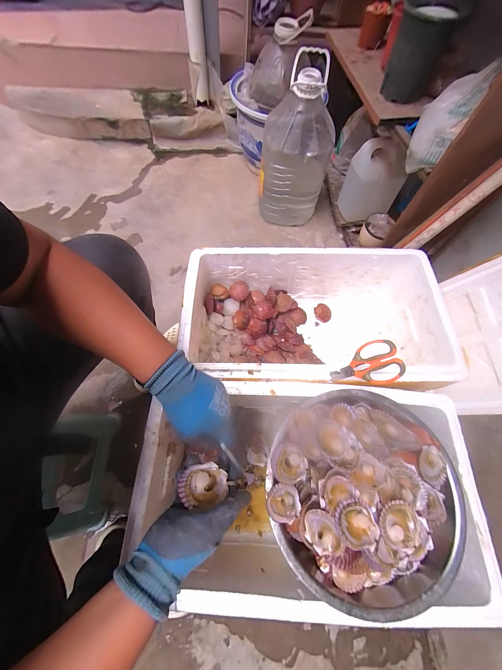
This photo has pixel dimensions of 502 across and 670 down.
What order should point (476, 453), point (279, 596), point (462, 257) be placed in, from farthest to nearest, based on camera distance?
point (462, 257), point (476, 453), point (279, 596)

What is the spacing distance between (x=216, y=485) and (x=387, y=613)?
386 mm

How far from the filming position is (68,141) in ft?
4.316

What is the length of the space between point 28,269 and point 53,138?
1689mm

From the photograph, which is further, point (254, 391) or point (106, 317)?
point (254, 391)

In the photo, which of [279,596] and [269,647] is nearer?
[279,596]

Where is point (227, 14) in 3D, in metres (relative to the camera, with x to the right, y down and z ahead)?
(-0.139, -1.903, 1.448)

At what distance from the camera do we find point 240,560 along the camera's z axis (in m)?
0.526

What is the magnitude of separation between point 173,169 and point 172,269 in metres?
0.643

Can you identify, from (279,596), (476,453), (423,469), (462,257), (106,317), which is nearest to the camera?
(106,317)

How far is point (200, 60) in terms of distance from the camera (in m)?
1.174

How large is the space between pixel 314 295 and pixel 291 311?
10.6 centimetres

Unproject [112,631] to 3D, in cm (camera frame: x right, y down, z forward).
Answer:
(-13.4, 28.5, 23.4)

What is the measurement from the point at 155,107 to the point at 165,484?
69.89 inches

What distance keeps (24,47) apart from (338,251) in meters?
2.189

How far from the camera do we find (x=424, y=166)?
62.2cm

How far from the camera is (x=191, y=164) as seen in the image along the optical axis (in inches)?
50.60

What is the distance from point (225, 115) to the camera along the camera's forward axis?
51.10 inches

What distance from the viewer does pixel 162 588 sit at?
0.254 metres

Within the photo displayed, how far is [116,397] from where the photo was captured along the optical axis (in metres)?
0.793

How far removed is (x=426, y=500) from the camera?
17.07 inches

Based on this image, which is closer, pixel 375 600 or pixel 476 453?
pixel 375 600

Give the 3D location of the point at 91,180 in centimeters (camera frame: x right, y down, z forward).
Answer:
(-81.4, -79.0, 124.6)
